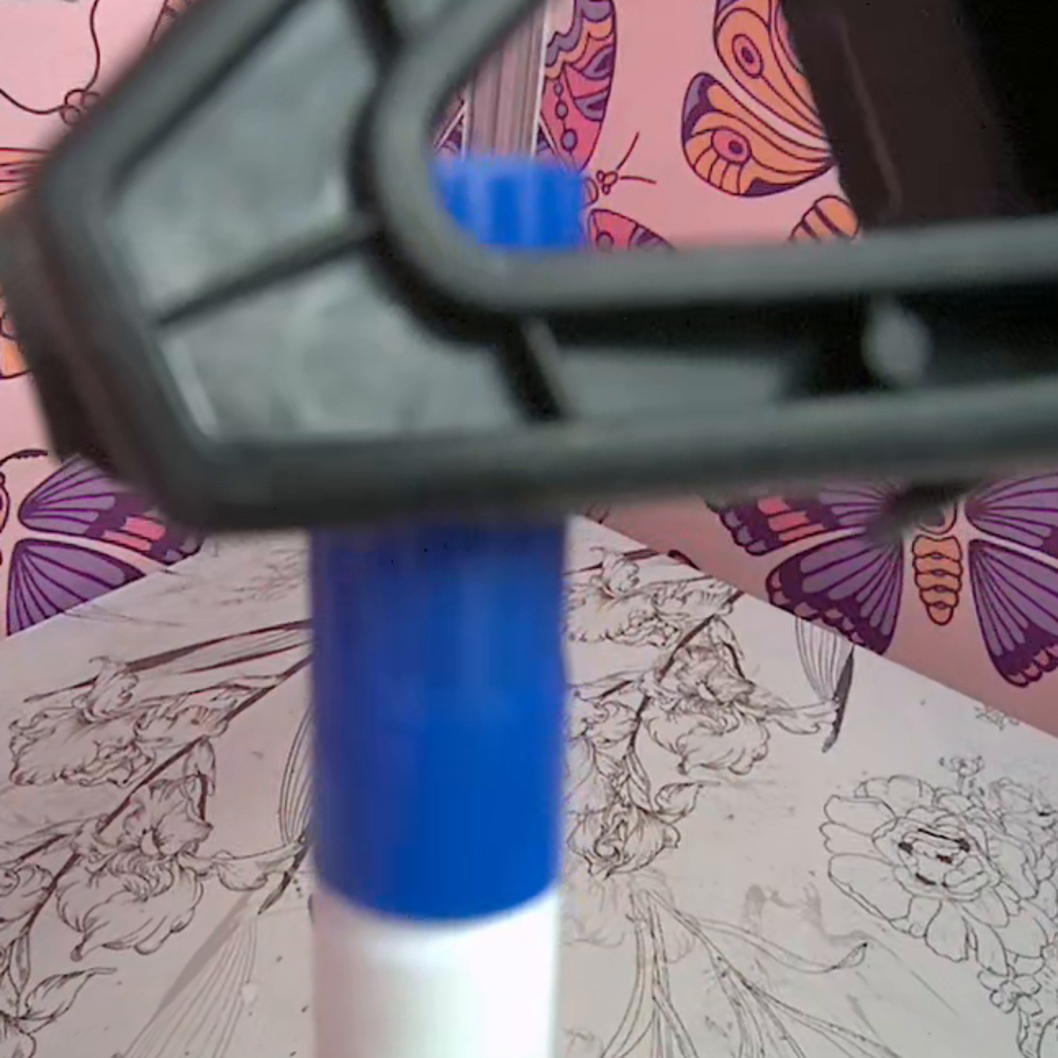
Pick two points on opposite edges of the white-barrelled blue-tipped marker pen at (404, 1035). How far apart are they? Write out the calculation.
Actual size ≈ 1.3 cm
Opposite edges: (315, 1035), (554, 1035)
Apparent size = 554 − 315 = 239 px
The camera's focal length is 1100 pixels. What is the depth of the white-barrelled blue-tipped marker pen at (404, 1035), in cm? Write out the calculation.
Depth = focal length × actual size ÷ apparent size = 1100 × 1.3 ÷ 239 = 6.0 cm
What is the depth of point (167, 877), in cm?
47.7
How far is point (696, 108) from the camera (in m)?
0.68
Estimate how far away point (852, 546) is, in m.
0.69
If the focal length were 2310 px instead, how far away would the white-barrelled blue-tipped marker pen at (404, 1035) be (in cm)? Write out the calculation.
Depth = focal length × actual size ÷ apparent size = 2310 × 1.3 ÷ 239 = 12.6 cm
